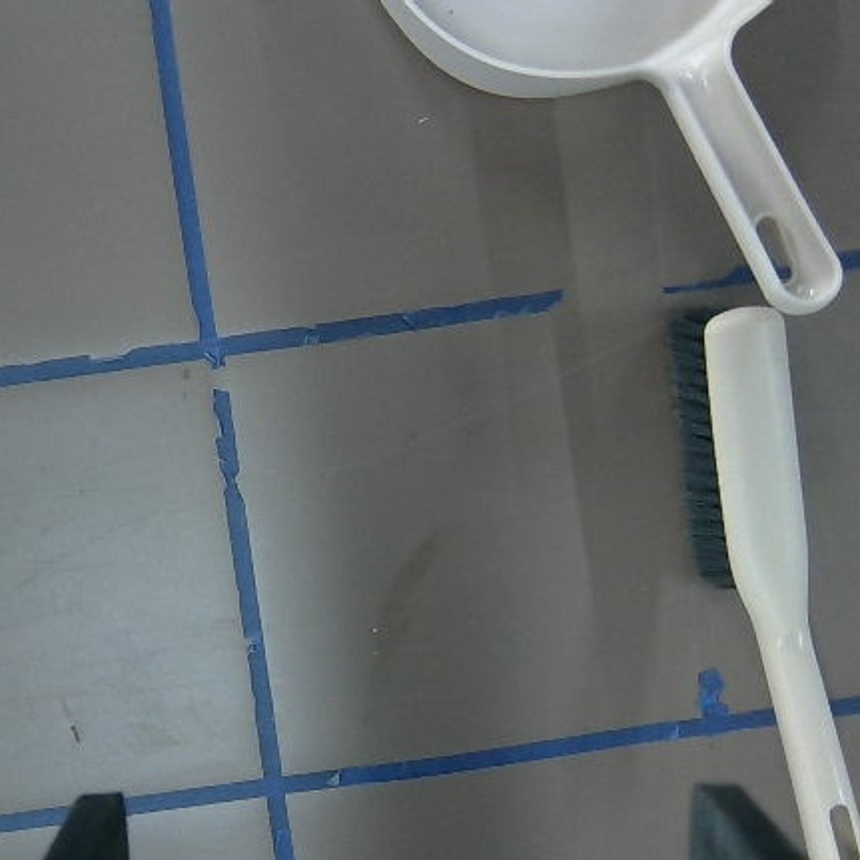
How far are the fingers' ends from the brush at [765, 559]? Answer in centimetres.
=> About 34.1 cm
